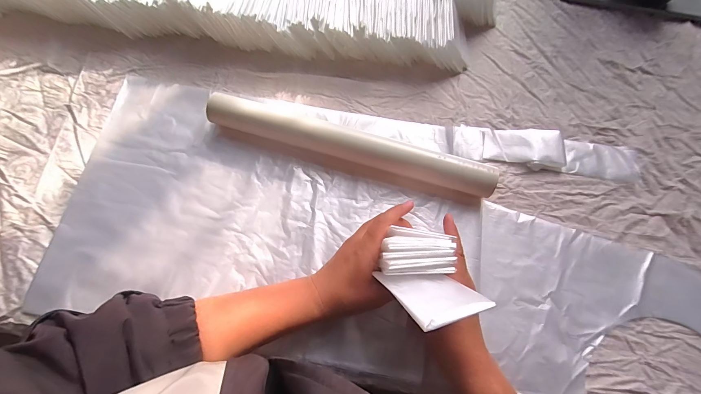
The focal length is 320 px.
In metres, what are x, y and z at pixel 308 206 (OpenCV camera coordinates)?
(-0.051, 0.011, 0.392)

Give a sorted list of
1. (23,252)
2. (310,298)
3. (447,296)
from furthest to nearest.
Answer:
(23,252), (310,298), (447,296)

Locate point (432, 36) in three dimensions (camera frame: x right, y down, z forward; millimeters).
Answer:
(110, -216, 432)

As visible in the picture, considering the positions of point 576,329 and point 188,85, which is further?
point 188,85

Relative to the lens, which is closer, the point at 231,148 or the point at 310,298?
the point at 310,298

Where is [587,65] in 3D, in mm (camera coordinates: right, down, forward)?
(362, -201, 488)

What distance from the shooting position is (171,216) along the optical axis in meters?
0.38

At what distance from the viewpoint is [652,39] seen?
1.685 feet

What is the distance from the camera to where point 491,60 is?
0.48m

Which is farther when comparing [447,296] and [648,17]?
[648,17]

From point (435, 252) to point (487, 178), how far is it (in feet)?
0.46

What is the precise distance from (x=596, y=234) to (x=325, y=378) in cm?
38.9

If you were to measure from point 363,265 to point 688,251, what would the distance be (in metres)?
0.41

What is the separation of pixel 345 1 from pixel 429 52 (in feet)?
0.44

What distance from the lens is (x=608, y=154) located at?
428mm

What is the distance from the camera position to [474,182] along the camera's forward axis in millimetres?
382

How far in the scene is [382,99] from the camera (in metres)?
0.45

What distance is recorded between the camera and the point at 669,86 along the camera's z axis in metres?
0.48

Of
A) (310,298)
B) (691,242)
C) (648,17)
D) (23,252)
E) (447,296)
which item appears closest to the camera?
(447,296)

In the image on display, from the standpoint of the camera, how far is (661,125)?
1.485 feet

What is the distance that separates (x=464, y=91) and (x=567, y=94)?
0.502 ft

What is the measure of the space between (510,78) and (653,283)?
31.8 centimetres

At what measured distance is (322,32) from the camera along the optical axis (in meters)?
0.43
